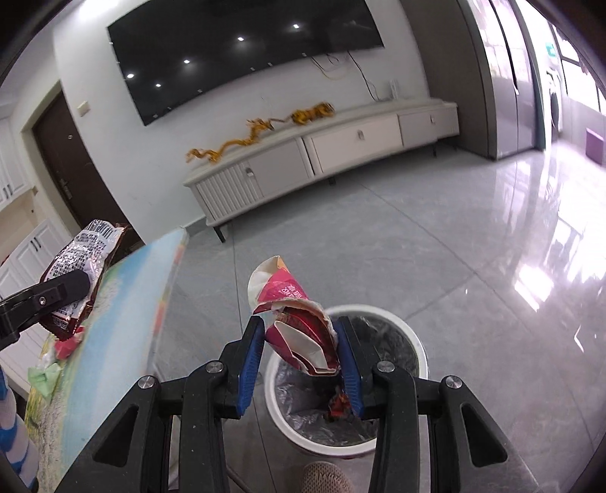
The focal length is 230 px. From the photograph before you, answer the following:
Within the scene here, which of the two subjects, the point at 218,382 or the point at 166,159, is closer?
the point at 218,382

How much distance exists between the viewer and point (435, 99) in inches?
43.91

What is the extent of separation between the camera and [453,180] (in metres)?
1.026

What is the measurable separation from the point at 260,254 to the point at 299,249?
19.0 centimetres

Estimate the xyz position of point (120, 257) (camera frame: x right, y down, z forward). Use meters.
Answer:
(-1.550, -0.063, 1.588)

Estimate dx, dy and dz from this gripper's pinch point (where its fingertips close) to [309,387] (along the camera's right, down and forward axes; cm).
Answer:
(1.7, 17.6, 23.7)

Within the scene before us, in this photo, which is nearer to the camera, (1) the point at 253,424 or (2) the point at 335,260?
(1) the point at 253,424

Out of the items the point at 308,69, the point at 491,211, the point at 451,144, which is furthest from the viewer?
the point at 451,144

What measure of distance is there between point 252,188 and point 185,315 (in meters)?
0.697

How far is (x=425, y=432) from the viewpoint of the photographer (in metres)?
0.365

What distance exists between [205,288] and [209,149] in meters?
0.745

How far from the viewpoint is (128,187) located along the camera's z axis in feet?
3.793

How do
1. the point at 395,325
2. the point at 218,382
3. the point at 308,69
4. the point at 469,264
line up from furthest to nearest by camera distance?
1. the point at 308,69
2. the point at 469,264
3. the point at 395,325
4. the point at 218,382

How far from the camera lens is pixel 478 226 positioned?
745 millimetres

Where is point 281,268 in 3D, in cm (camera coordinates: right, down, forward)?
(-1.0, 0.2, 13.1)

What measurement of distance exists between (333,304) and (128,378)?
0.632 metres

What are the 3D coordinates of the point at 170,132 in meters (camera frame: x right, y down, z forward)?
(-0.754, -0.777, 1.056)

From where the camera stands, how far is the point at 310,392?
1.172 ft

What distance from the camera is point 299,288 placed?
12.2cm

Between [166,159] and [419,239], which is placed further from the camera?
[166,159]

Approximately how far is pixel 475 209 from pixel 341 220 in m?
0.652

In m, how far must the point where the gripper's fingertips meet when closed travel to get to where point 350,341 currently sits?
0.043

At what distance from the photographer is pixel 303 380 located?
1.190ft

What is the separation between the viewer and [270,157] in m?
1.058

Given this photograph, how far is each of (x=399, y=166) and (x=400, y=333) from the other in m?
1.310

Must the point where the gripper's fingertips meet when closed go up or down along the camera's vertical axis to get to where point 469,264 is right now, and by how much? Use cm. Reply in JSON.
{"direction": "up", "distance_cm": 3.7}

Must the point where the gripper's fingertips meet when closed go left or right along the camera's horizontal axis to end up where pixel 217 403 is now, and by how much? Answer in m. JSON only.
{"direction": "left", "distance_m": 0.027}
